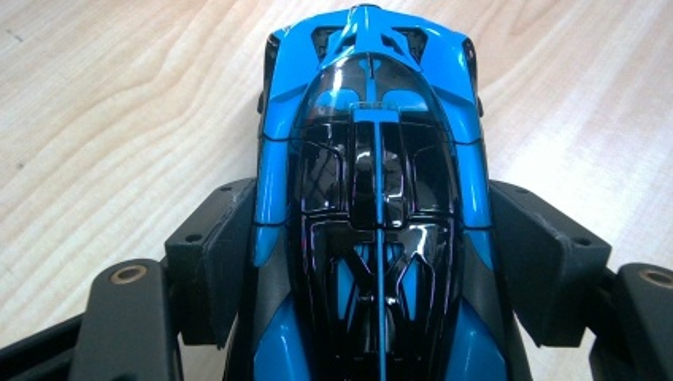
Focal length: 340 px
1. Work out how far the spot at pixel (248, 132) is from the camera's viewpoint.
about 147 millimeters
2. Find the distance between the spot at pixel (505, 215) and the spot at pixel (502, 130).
about 75 millimeters
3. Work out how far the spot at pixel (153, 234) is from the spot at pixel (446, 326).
about 115 millimeters
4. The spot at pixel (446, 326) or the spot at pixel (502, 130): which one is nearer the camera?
the spot at pixel (446, 326)
